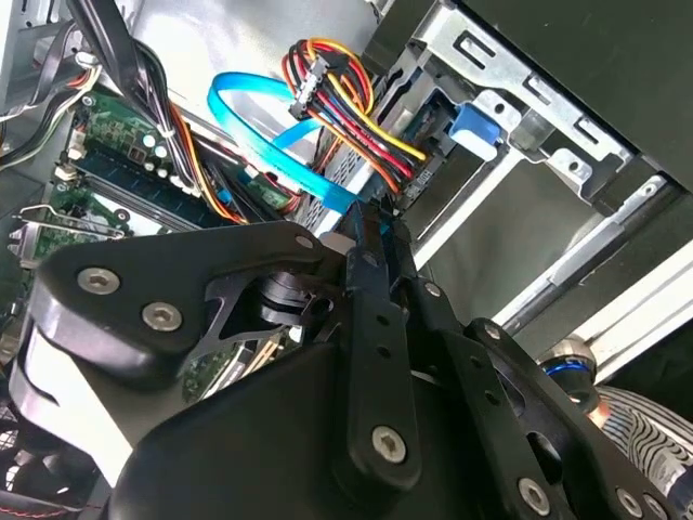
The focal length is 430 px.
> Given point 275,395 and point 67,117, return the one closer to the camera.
point 275,395
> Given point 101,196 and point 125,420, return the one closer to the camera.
point 125,420
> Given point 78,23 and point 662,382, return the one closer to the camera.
point 78,23
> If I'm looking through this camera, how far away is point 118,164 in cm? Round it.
~29 centimetres
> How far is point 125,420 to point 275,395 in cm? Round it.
~2 centimetres
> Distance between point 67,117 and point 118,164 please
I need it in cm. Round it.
~4 centimetres
